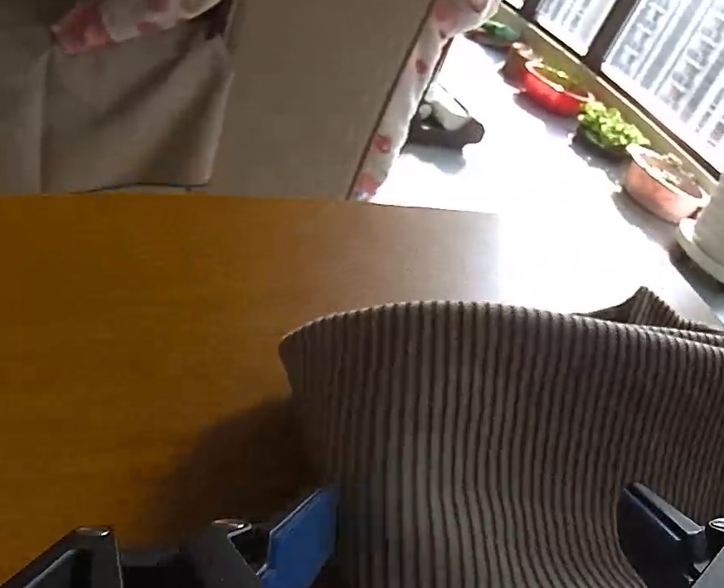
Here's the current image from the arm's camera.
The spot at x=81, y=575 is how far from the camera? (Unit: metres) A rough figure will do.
Approx. 0.09 m.

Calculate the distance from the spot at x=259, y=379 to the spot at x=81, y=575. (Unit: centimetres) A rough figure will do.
Approx. 14 cm.

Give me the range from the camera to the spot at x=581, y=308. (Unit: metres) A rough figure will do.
Approx. 0.34 m.

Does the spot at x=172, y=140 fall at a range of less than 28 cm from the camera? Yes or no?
No.

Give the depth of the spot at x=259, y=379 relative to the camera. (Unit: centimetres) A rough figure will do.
Approx. 23 cm.

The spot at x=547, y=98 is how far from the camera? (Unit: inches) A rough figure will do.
Approx. 99 in.

